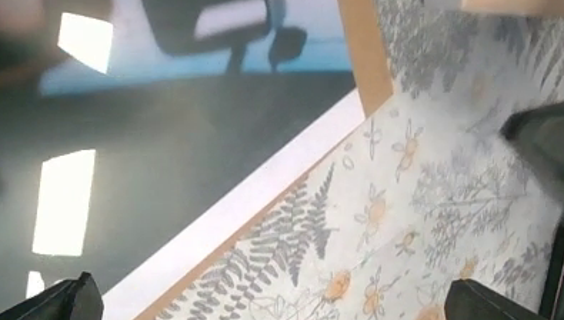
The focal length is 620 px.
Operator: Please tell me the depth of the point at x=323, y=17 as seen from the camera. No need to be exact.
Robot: 24 cm or so.
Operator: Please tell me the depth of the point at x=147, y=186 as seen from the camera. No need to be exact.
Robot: 21 cm or so.
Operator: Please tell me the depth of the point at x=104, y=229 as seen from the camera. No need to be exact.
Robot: 20 cm or so.
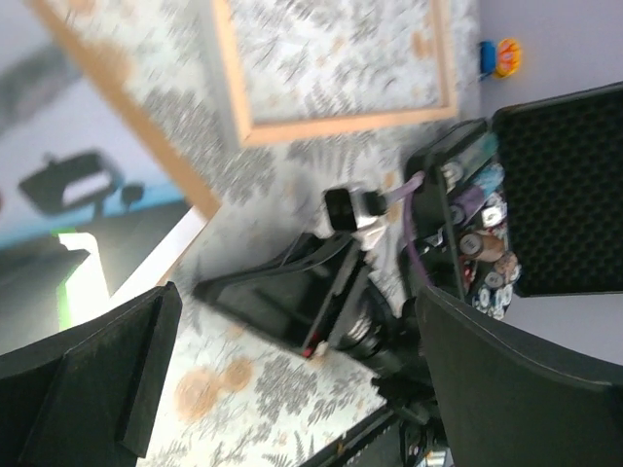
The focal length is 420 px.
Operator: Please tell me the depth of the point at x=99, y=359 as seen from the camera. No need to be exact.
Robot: 9 cm or so.
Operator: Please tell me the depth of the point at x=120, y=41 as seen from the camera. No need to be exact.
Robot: 27 cm or so.
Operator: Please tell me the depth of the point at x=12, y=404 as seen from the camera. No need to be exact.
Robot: 6 cm or so.
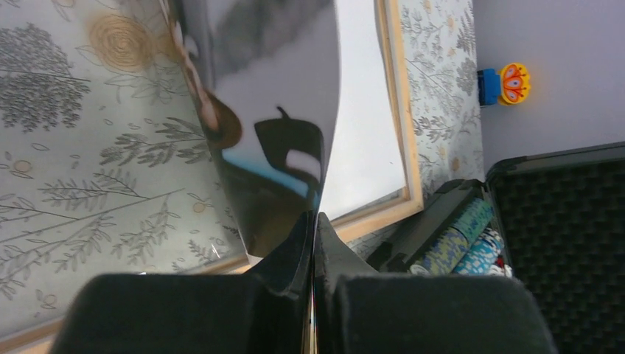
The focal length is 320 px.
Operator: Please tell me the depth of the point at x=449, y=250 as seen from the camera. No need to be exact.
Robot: 35 cm or so.
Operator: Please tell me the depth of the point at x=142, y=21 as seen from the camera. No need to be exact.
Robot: 23 cm or so.
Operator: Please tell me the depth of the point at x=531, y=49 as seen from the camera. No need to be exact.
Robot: 51 cm or so.
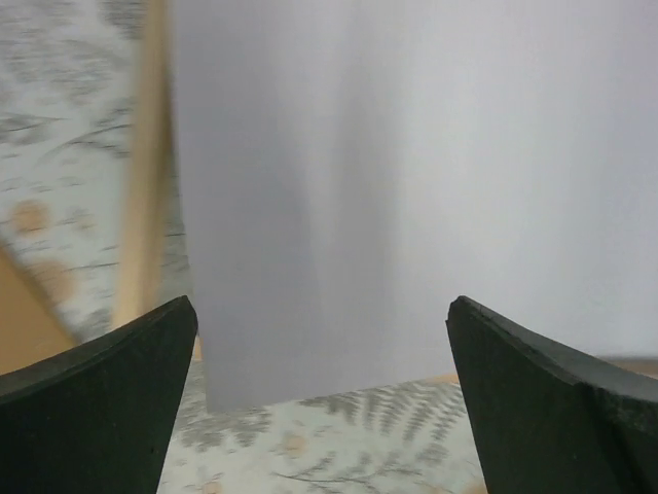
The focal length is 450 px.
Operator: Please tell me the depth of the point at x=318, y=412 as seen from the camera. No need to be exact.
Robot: 29 cm or so.
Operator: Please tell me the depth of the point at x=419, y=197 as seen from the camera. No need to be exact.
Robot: 28 cm or so.
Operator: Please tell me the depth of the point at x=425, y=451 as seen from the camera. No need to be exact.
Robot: 31 cm or so.
